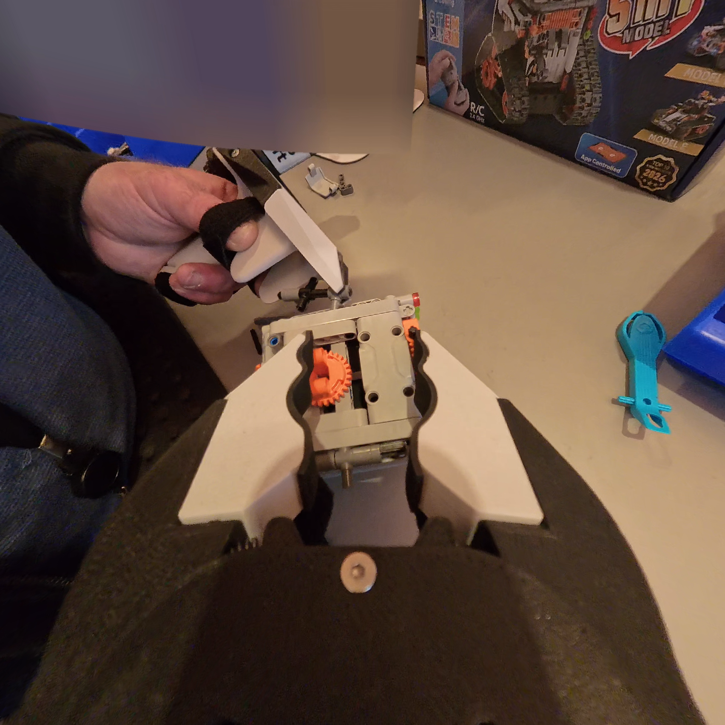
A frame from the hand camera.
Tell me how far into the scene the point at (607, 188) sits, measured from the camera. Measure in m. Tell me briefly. The scene depth at the point at (607, 188) is 0.291 meters.
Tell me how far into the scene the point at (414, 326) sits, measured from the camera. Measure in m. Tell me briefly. The scene depth at the point at (414, 326) is 0.149 meters.
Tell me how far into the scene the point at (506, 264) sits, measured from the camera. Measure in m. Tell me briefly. The scene depth at the point at (506, 264) is 0.278 meters.
